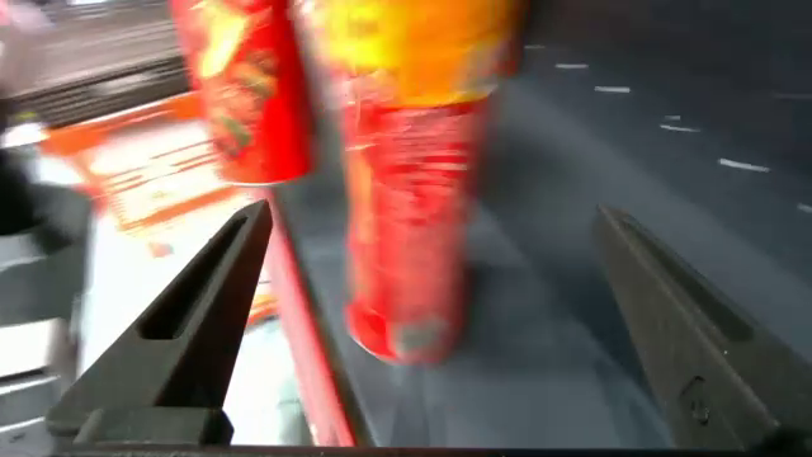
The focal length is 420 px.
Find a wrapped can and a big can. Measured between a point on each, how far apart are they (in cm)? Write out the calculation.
Wrapped can: at (406, 229), depth ≈ 20.0 cm
Big can: at (241, 89), depth ≈ 24.4 cm
Gap in the image plane ≈ 12.6 cm
Depth gap = 24.4 - 20.0 = 4.4 cm
Total distance = √(gap in the image plane² + depth gap²) = √(12.6² + 4.4²) = 13.3 cm
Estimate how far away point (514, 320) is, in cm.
26.6
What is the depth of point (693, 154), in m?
0.31
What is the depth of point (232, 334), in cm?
9.4
